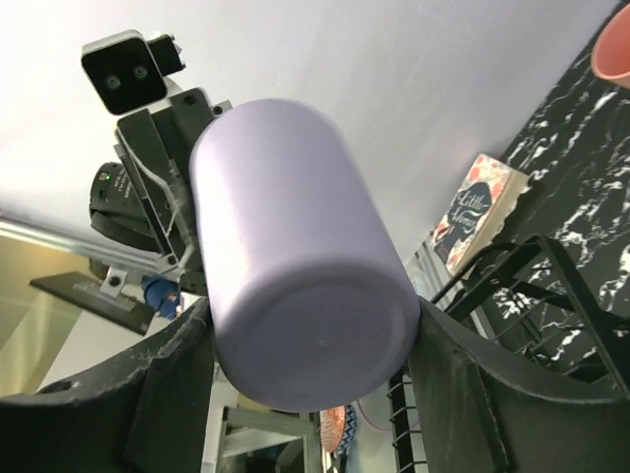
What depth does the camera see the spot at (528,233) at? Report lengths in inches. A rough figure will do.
24in

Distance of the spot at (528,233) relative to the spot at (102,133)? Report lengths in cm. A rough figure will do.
71cm

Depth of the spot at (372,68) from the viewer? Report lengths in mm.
662mm

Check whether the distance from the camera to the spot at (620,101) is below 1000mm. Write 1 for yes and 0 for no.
1

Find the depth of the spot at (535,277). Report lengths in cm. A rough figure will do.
58cm

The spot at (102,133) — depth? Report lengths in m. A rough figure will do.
0.71m

